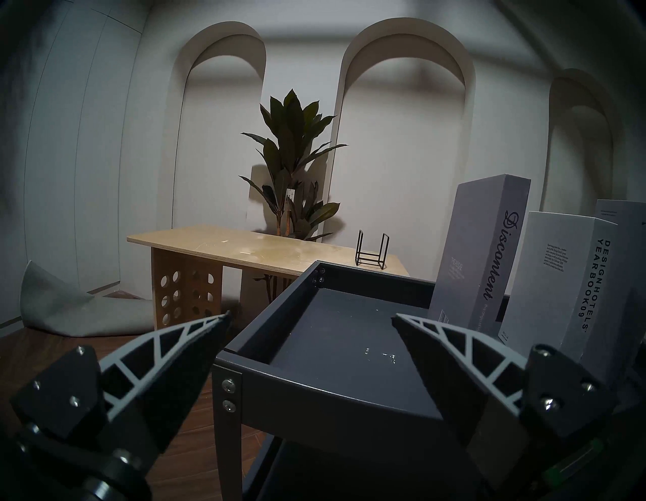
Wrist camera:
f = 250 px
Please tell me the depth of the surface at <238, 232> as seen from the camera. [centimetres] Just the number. 140.1
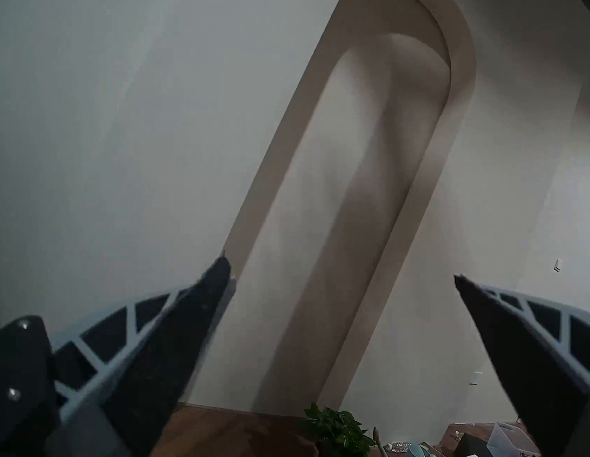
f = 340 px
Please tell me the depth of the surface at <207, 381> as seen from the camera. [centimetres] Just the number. 158.8
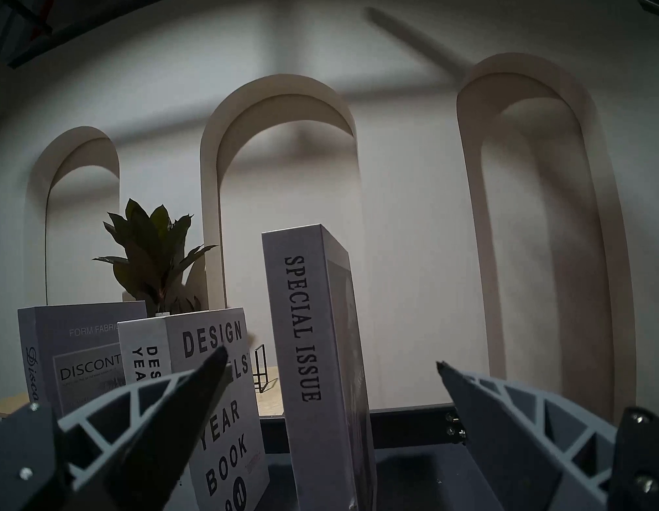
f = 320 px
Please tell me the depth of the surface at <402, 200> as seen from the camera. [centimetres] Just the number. 148.3
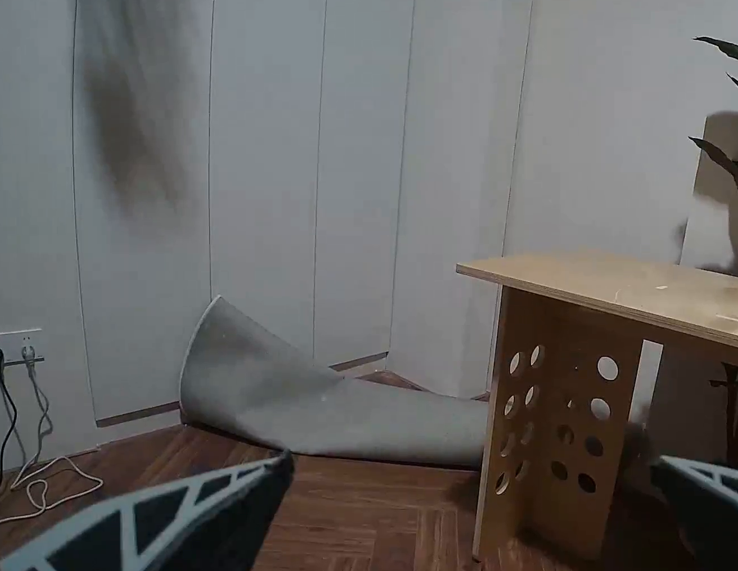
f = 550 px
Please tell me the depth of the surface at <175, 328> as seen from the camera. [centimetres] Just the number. 182.7
